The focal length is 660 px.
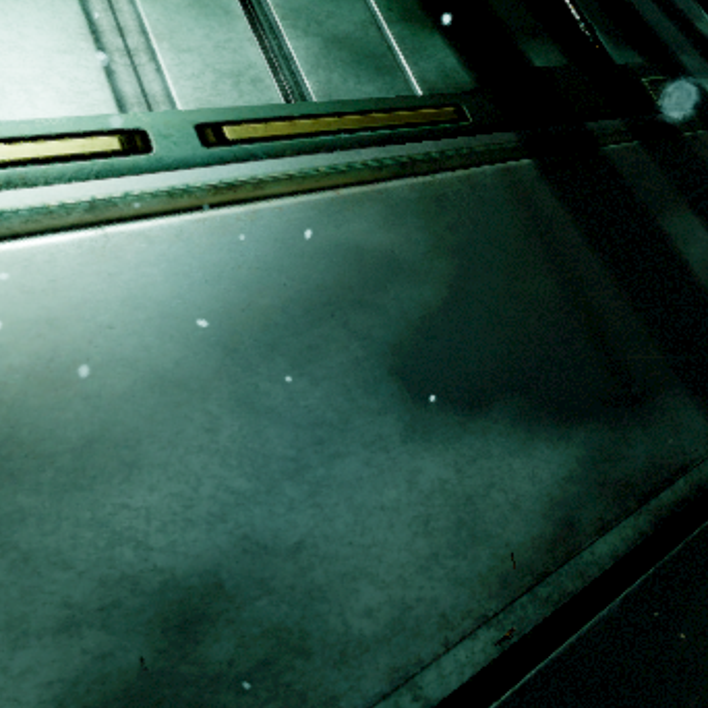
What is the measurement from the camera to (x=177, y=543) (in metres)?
0.78

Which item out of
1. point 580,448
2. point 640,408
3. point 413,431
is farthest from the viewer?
point 640,408

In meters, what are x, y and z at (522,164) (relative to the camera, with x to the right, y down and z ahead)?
(0.32, -0.36, 1.19)

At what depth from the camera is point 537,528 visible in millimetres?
931

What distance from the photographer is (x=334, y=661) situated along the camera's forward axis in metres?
0.80

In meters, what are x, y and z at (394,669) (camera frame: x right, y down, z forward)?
(0.05, 0.34, 0.81)

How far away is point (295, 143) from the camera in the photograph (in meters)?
1.02

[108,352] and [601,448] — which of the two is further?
[601,448]

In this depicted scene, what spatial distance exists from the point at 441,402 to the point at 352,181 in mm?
370

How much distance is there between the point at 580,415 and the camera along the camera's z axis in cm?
102

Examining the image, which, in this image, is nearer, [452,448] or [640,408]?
[452,448]

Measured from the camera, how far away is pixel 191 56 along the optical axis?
1020 mm

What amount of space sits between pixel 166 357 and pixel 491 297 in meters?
0.49

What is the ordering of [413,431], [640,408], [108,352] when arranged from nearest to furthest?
[108,352] → [413,431] → [640,408]

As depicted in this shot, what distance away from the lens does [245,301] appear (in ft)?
2.96

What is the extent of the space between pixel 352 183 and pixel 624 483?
0.62 meters

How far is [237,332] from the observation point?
88cm

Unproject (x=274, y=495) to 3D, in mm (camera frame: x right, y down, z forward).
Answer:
(-83, 155, 832)

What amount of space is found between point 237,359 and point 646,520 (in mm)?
646

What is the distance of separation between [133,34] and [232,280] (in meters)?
0.43

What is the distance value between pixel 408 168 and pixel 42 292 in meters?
0.56

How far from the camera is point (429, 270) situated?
102 centimetres

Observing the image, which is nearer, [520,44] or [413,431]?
[413,431]
